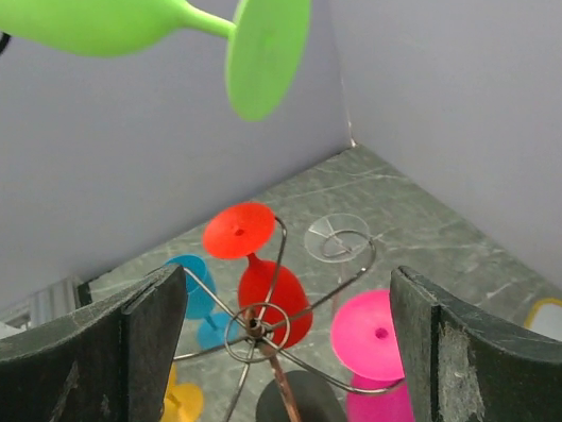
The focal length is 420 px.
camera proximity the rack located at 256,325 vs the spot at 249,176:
The rack located at 256,325.
